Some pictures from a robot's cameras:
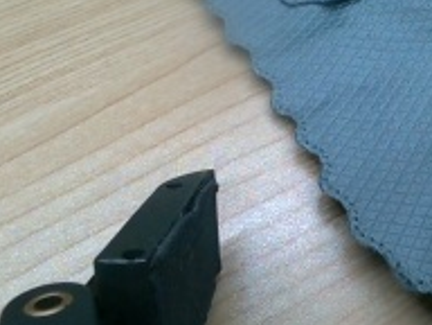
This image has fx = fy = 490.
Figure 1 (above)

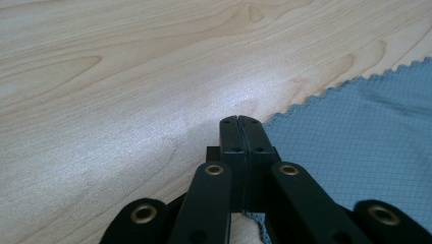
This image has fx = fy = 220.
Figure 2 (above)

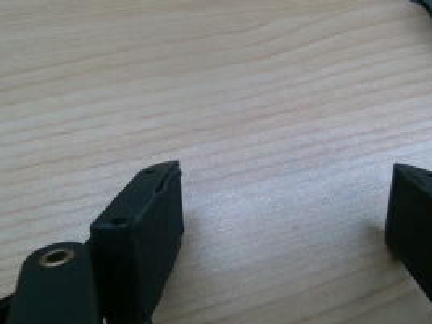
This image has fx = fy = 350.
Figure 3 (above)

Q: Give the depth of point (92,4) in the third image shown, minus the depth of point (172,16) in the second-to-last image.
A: 2.7 cm.
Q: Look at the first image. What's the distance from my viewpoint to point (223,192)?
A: 11.8 cm.
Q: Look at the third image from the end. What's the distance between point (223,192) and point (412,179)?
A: 4.5 cm.
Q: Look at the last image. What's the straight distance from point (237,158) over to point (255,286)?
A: 4.3 cm.
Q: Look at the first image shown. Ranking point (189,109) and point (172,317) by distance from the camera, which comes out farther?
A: Point (189,109).
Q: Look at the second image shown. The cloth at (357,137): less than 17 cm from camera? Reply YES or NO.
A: YES.
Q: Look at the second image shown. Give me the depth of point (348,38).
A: 16.0 cm.
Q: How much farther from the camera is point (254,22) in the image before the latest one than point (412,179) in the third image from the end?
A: 5.6 cm.
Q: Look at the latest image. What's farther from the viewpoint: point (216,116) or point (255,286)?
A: Point (216,116).
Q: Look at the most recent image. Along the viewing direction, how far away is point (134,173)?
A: 12.1 cm.
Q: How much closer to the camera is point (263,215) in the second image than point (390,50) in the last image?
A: 4.4 cm.
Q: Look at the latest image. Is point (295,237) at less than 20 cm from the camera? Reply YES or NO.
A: YES.
